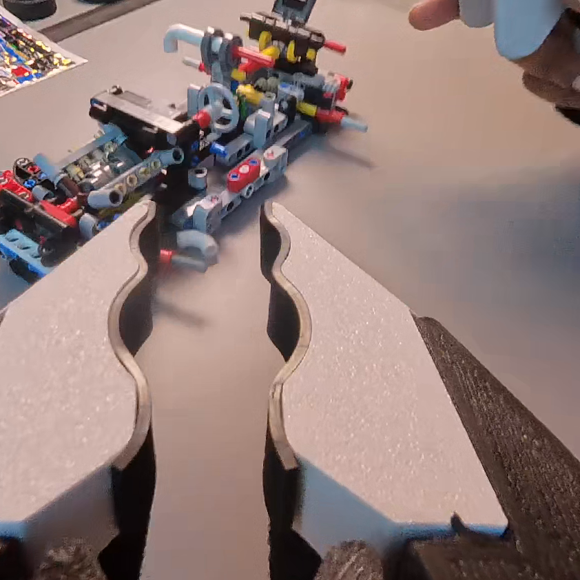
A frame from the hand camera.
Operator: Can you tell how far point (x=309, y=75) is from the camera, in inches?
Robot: 13.1 inches
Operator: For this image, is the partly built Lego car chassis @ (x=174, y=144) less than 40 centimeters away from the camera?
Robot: yes
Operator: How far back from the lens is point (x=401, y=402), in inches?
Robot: 3.3 inches
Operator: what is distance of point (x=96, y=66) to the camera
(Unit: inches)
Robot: 14.8 inches
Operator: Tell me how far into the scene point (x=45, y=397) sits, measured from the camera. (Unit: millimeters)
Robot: 76 millimeters
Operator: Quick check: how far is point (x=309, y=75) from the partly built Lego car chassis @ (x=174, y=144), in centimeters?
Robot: 12.8 centimeters
